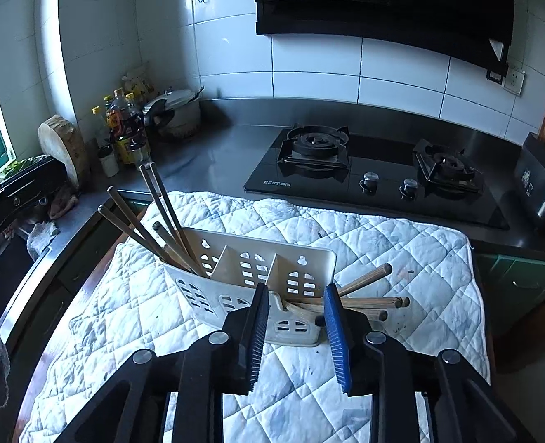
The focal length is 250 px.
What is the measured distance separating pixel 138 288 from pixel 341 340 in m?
0.43

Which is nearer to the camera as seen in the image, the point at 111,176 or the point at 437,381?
the point at 437,381

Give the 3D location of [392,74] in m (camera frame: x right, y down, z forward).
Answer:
(0.413, -0.528, 0.722)

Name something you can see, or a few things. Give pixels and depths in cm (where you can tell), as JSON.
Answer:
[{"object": "black gas hob", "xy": [377, 170]}, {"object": "white slotted utensil holder", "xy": [249, 277], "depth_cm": 32.6}, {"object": "pressure cooker", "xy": [175, 112], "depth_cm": 83.8}, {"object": "wooden block", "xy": [63, 149]}, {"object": "white quilted mat", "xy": [377, 244], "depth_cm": 44.4}]

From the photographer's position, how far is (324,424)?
23.3 cm

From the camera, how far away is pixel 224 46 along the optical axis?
820mm

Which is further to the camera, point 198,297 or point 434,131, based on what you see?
point 434,131

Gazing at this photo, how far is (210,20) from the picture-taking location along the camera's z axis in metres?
0.75

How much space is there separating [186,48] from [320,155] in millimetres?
759

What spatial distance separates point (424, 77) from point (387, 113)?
0.684 feet

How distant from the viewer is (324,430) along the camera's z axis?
227 mm

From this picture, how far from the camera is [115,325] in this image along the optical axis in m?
0.35

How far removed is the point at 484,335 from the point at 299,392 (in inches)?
12.28

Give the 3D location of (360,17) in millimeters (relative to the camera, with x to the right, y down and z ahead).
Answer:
(262, -653, 579)

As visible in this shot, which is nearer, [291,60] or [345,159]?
[345,159]

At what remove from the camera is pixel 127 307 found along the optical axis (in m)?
0.38

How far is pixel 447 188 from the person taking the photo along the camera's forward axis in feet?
1.99

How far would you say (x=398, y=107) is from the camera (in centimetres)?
79.6
